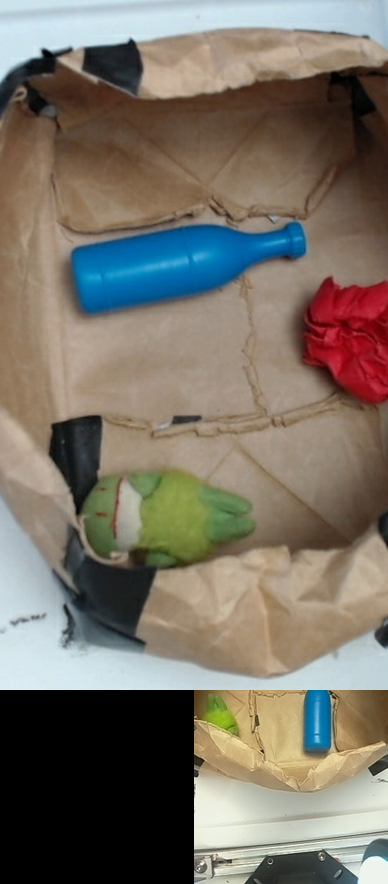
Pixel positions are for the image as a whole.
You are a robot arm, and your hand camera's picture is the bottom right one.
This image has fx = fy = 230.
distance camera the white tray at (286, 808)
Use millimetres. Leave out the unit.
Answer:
291
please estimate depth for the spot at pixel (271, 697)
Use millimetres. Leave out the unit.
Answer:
294
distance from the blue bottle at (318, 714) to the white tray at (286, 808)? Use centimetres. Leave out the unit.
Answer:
12.0
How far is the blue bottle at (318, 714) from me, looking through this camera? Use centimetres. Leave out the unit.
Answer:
27.3
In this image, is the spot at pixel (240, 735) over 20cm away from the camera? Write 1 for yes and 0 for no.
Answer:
1
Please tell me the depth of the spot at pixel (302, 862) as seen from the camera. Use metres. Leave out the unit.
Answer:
0.278
